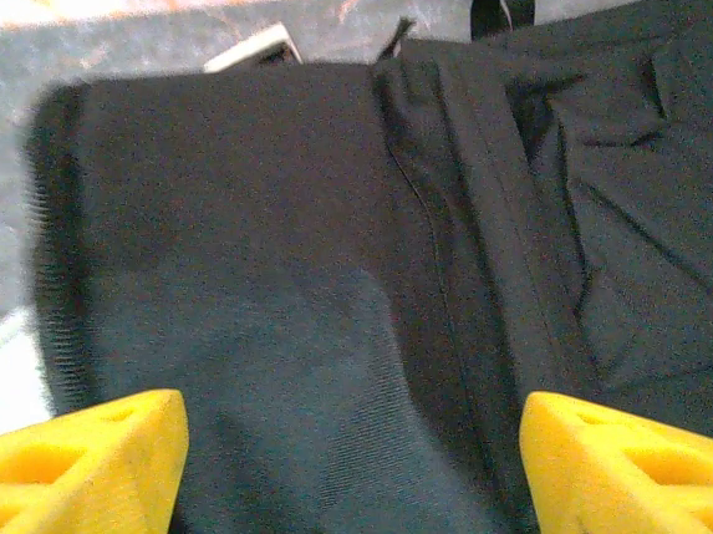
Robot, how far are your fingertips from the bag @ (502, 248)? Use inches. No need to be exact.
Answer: ~7 in
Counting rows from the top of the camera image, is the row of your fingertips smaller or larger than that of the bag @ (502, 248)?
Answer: larger
